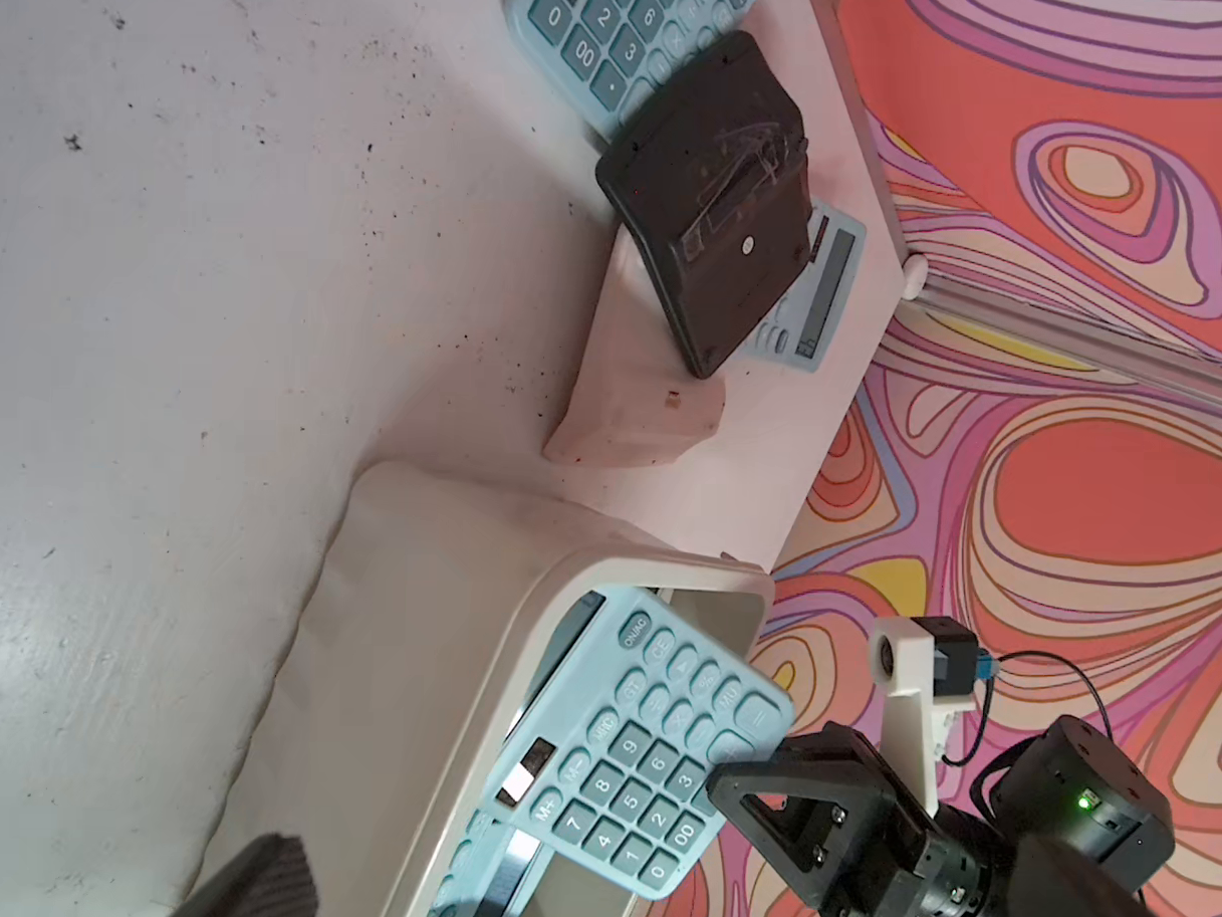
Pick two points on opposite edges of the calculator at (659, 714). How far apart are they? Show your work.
Physical span ~ 12.2 cm
Edge pixels: (570, 858), (708, 637)
Apparent span = sqrt((708 - 570)**2 + (858 - 637)**2) = 261 px
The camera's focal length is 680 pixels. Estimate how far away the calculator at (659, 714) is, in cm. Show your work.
Distance = focal length * physical span / apparent span = 680 * 12.2 / 261 = 31.8 cm
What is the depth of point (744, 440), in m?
0.617
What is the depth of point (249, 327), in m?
0.252
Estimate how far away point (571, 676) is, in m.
0.300
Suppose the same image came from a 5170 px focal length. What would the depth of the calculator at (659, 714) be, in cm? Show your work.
Distance = focal length * physical span / apparent span = 5170 * 12.2 / 261 = 241.7 cm
